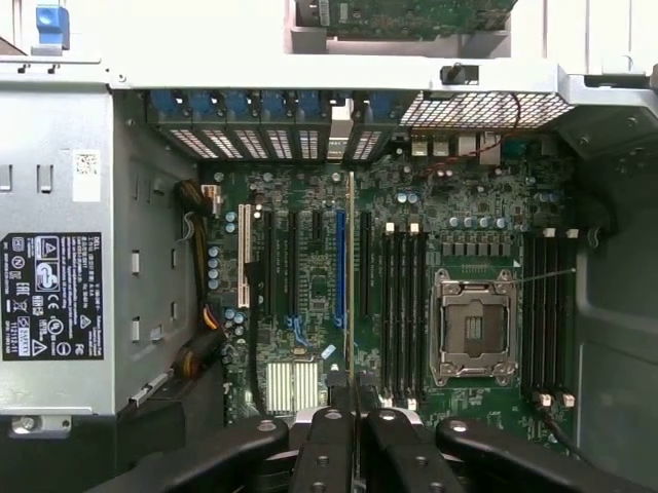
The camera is 35 cm above the table.
